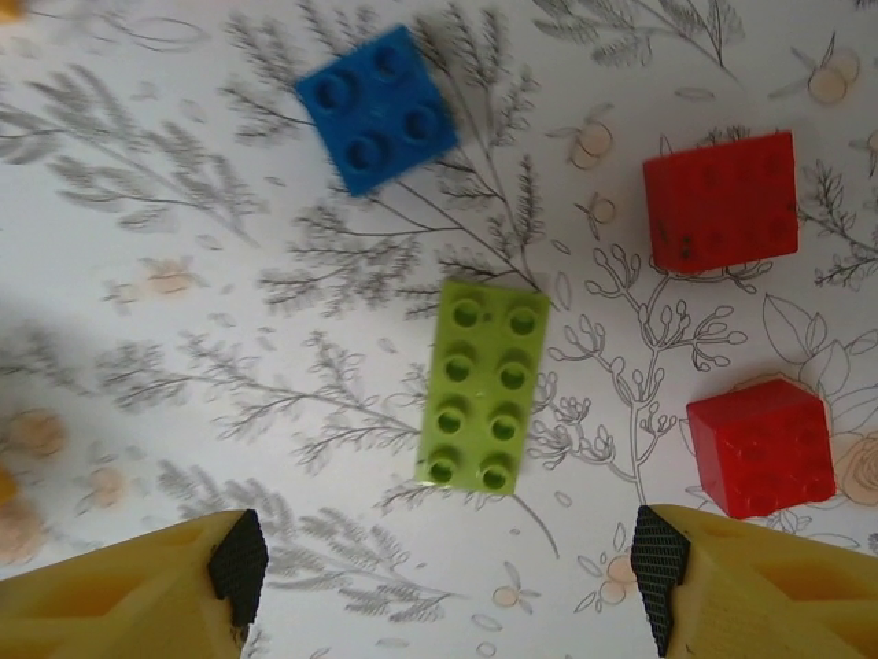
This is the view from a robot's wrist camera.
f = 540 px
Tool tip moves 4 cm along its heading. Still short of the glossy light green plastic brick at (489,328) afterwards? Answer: yes
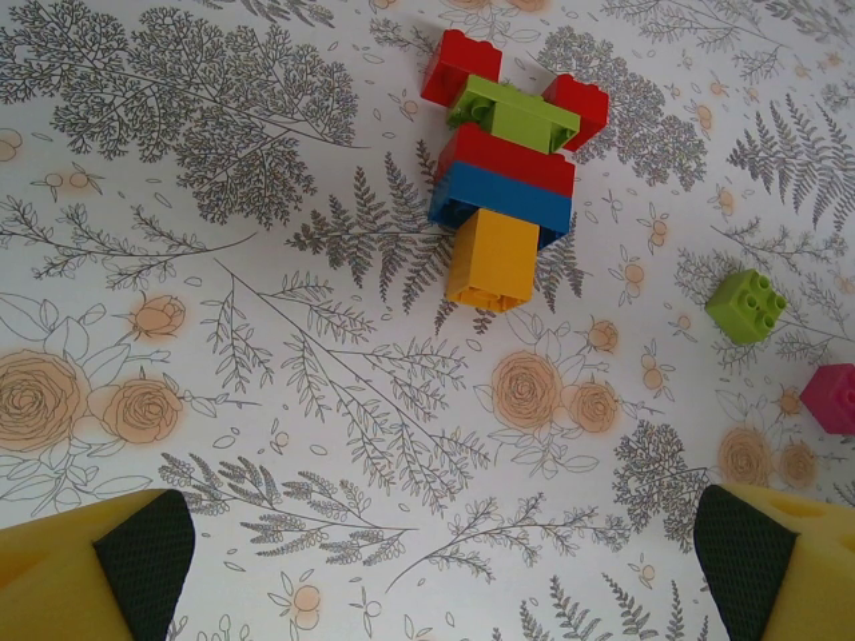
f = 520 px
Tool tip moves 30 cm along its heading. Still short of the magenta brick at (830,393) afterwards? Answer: no
